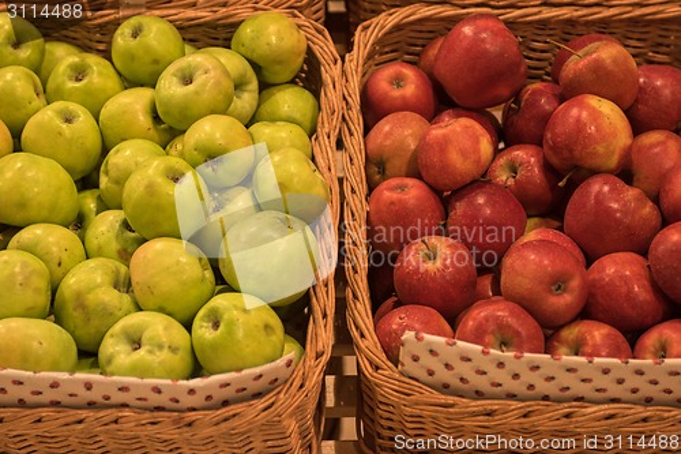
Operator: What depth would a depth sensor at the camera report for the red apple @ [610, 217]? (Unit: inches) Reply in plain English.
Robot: It's about 38.4 in away.
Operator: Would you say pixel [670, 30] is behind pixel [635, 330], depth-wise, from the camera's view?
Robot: yes
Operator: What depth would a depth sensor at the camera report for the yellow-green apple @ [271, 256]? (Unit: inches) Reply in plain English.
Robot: The camera is 36.0 in from the yellow-green apple @ [271, 256].
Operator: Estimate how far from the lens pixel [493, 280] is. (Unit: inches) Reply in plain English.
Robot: I'd estimate 39.3 in.
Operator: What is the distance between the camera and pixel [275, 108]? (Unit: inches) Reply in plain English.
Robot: Roughly 42.6 in.
